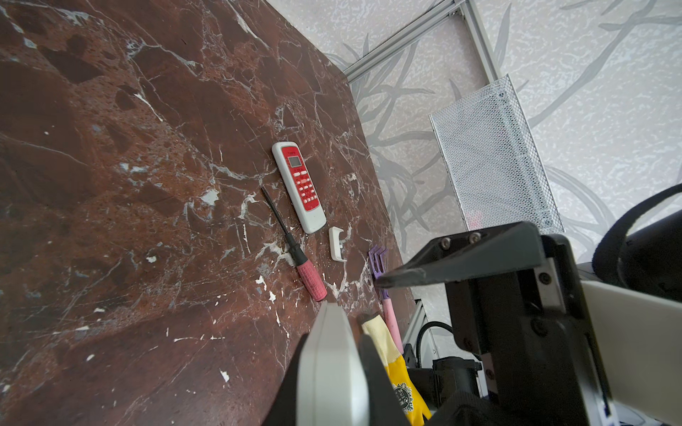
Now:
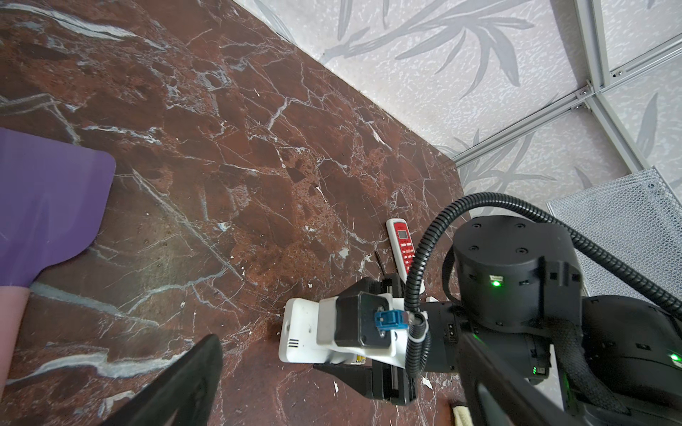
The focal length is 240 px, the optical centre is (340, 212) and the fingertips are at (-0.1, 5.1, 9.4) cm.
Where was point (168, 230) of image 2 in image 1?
out of view
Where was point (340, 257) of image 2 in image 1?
[204, 204]
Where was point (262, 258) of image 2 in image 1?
[8, 239]
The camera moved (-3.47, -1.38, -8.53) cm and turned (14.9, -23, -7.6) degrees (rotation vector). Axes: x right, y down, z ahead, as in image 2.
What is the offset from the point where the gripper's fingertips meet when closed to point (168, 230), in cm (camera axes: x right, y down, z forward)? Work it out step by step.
Match in image 1: out of view, so can't triangulate
Depth by eye ≈ 22.6 cm
Right of the camera = (x − centre x) × depth / focal length = (168 − 340) × 22.6 / 240 = -16.2 cm
Down from the camera = (y − centre y) × depth / focal length = (230 − 212) × 22.6 / 240 = 1.7 cm
Offset = (right, down, depth) − fingertips = (-16.2, 1.7, 22.6) − (-0.1, 5.1, 9.4) = (-16.1, -3.4, 13.2) cm
Would closing now pinch that exact spot? no
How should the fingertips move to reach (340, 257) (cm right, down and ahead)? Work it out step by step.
Match in image 1: (204, 204)
Lens distortion: small
Corrected for the turn = (204, 204) rotated by (-14.9, 23, 7.6) degrees = (309, 255)
Disparity in x = 309 − 340 = -31 px
Pixels from centre = 309 − 340 = -31 px
Depth = (focal length × move right − pixels from centre × move ahead) / disparity = (240 × (-3.47) − (-31) × (-8.53)) / (-31) = (-832.8 − 264.43) / (-31) = -1097.23 / (-31) = 35.4 cm
Right of the camera ≈ 0.0 cm
Down from the camera ≈ 6.2 cm
Offset = (right, down, depth) − fingertips = (0.0, 6.2, 35.4) − (-0.1, 5.1, 9.4) = (0.1, 1.1, 26.0) cm
Would closing now pinch that exact spot? no
